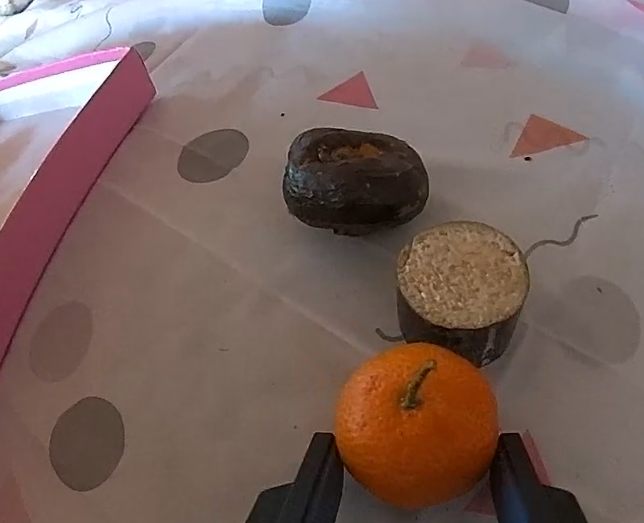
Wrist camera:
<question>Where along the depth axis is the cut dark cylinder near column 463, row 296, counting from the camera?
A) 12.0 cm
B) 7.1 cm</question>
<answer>A</answer>
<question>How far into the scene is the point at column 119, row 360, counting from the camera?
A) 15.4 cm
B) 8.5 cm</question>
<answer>A</answer>
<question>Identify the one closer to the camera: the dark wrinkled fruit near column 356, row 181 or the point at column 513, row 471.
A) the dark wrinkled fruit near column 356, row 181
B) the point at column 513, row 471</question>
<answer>B</answer>
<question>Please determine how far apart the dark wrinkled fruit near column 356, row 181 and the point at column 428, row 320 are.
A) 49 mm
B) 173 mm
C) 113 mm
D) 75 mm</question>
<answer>A</answer>
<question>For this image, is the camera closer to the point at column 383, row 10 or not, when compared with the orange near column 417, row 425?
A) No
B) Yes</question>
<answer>A</answer>
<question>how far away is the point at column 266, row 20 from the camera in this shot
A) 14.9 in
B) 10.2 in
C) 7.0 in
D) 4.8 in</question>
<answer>B</answer>
